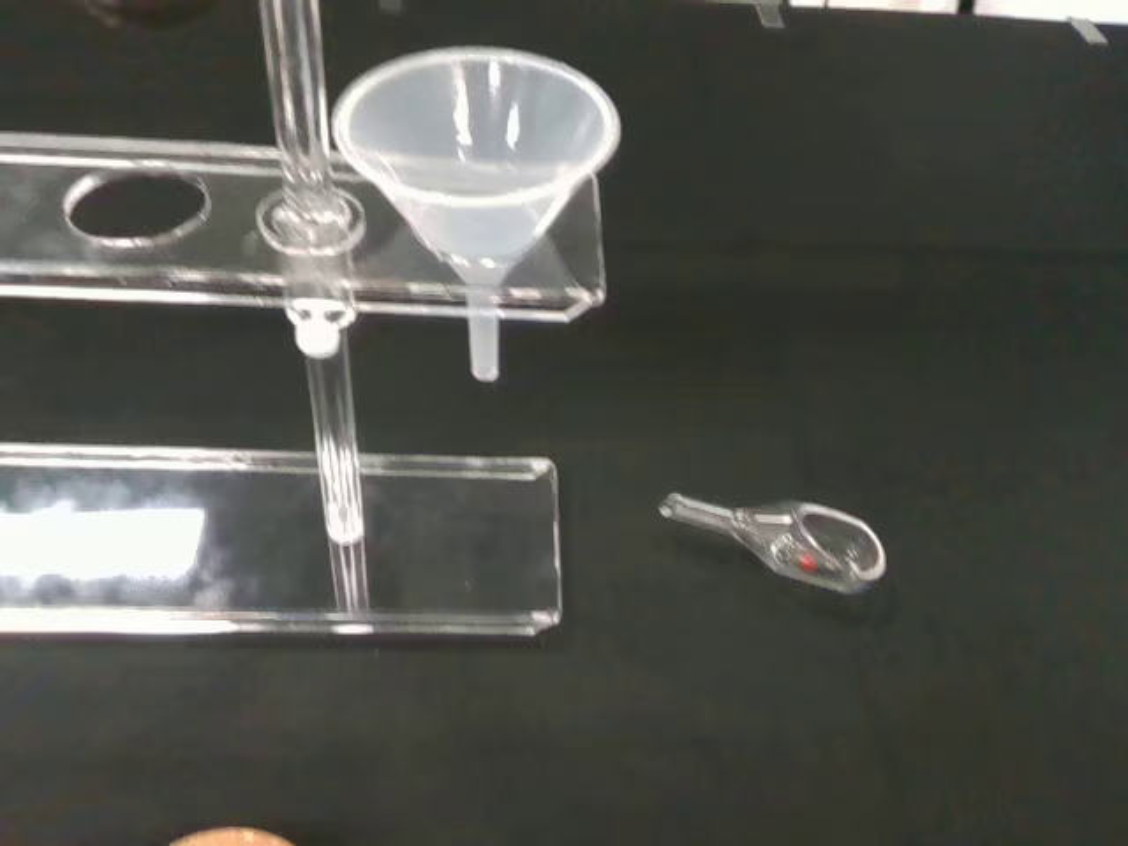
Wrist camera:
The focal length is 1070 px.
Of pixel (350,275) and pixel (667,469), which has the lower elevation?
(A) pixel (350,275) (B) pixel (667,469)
B
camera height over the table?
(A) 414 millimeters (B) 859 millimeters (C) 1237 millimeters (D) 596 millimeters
A
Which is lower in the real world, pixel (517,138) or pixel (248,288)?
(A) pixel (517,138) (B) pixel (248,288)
B
